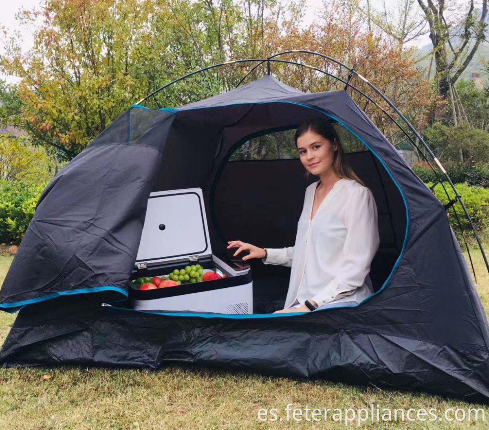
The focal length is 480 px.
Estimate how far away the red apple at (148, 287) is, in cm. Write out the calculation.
Edge pixels: (138, 288), (157, 286)
Real size ≈ 9.5 cm
Size in the image = sqrt((157 - 138)^2 + (288 - 286)^2) = 19 px
Distance from the camera = focal length * real size / size in the image = 480 * 9.5 / 19 = 240.0 cm
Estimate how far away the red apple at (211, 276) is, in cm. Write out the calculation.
Edge pixels: (202, 279), (221, 276)
Real size ≈ 10.8 cm
Size in the image = sqrt((221 - 202)^2 + (279 - 276)^2) = 19 px
Distance from the camera = focal length * real size / size in the image = 480 * 10.8 / 19 = 272.8 cm
